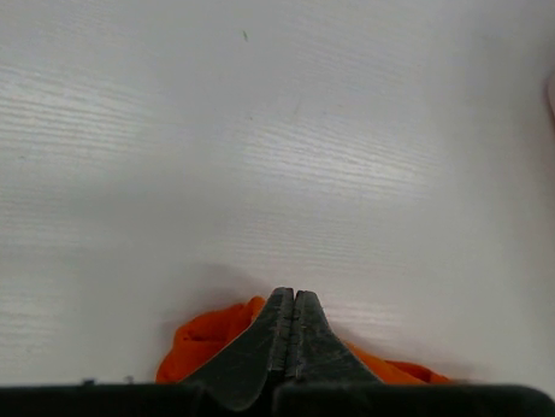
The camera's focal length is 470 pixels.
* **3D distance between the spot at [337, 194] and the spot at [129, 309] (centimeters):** 14.1
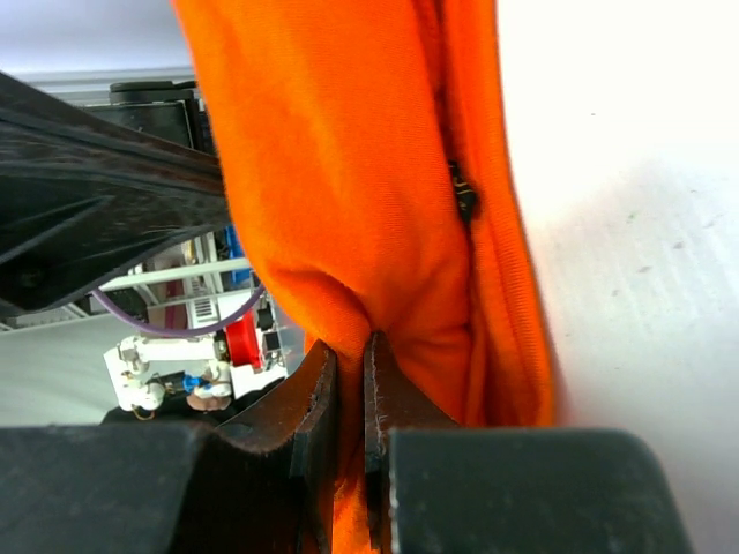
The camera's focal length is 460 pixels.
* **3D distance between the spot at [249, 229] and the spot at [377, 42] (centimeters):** 6.0
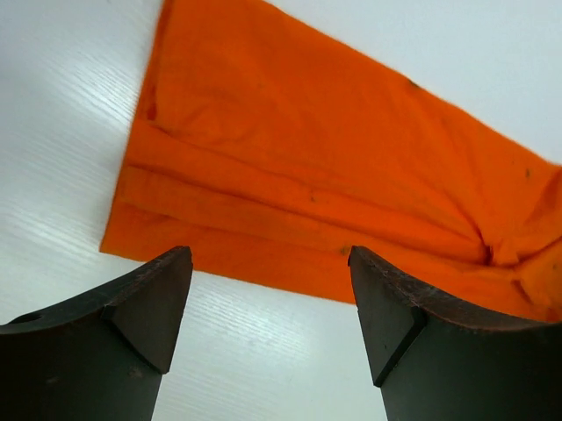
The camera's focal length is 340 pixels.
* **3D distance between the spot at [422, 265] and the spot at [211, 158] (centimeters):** 23.4
